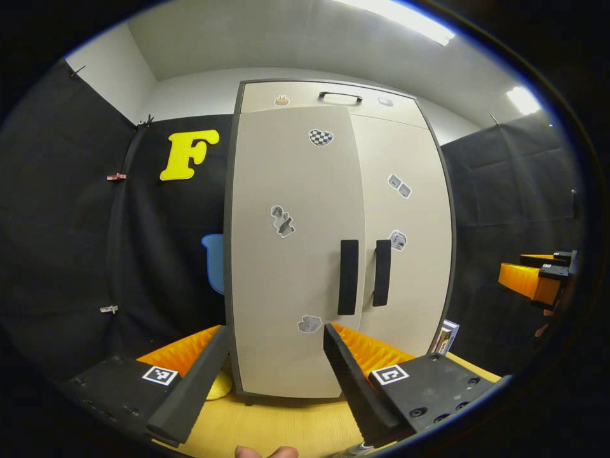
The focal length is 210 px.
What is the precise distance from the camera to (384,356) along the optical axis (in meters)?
0.088

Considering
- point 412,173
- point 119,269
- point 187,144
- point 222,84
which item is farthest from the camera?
point 222,84

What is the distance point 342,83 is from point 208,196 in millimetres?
744

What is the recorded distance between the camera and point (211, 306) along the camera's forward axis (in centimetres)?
78.6

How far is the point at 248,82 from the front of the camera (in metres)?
0.423

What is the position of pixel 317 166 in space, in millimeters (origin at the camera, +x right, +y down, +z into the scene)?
(24, -123, 339)

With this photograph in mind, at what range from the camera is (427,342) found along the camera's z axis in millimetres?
374

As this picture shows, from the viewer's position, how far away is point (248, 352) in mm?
345

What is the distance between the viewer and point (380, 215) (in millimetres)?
383

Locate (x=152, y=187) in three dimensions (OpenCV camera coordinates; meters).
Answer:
(-0.707, -0.229, 0.744)

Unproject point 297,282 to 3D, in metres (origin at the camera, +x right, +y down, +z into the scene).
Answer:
(-0.012, 0.106, 0.342)

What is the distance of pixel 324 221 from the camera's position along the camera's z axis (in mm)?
331

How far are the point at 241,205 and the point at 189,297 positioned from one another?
27.34 inches

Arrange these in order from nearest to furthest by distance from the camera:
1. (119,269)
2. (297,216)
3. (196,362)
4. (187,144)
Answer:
(196,362), (297,216), (119,269), (187,144)

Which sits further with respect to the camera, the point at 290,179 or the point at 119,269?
the point at 119,269

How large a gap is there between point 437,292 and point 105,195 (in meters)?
1.258

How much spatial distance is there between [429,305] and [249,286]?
0.407 meters

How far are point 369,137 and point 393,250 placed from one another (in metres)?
0.282

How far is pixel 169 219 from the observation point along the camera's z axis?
76.6cm

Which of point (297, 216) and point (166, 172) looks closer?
point (297, 216)

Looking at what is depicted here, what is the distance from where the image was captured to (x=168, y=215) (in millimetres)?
765

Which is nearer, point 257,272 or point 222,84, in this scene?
point 257,272

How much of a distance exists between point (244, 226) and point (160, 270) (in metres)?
0.678
